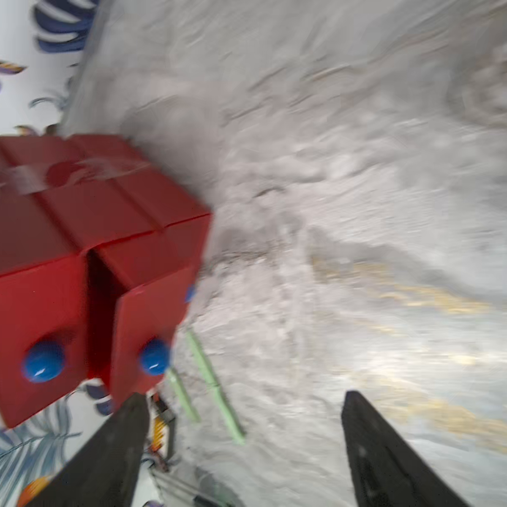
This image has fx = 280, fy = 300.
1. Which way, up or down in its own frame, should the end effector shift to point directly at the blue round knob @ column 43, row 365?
Down.
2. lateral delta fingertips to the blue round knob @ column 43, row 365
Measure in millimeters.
Left 170 millimeters.
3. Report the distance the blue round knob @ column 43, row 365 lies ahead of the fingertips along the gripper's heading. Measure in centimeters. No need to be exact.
11 centimeters.
